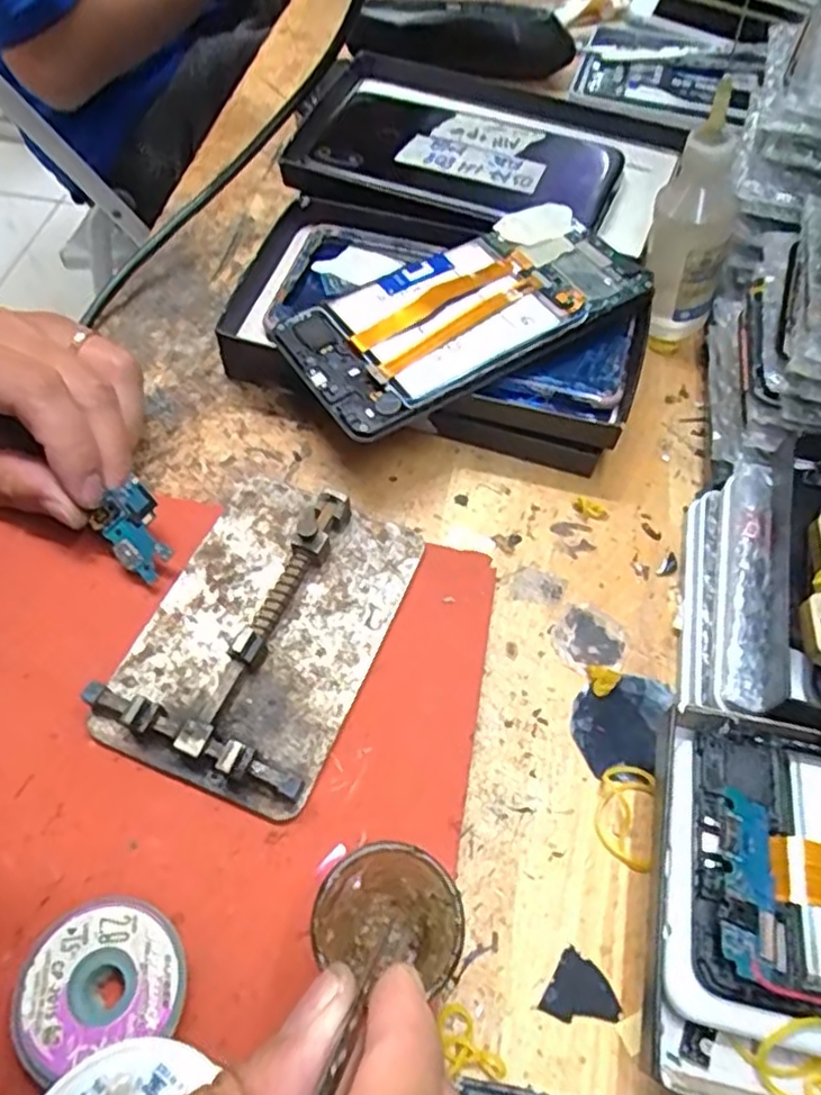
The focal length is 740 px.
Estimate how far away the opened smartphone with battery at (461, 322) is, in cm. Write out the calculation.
Edges: (307, 389), (614, 249)
True span ≈ 14.1 cm
Span in pixels = √((614 - 307)² + (389 - 249)²) = 337 px
Distance from the camera = focal length · true span / span in pixels = 740 · 14.1 / 337 = 31.0 cm
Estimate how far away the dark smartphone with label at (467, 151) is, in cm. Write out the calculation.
Edges: (321, 131), (611, 198)
True span ≈ 15.0 cm
Span in pixels = √((611 - 321)² + (198 - 131)²) = 298 px
Distance from the camera = focal length · true span / span in pixels = 740 · 15.0 / 298 = 37.2 cm
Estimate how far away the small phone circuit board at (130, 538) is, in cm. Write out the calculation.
Edges: (109, 490), (164, 562)
True span ≈ 3.4 cm
Span in pixels = √((164 - 109)² + (562 - 490)²) = 91 px
Distance from the camera = focal length · true span / span in pixels = 740 · 3.4 / 91 = 27.6 cm
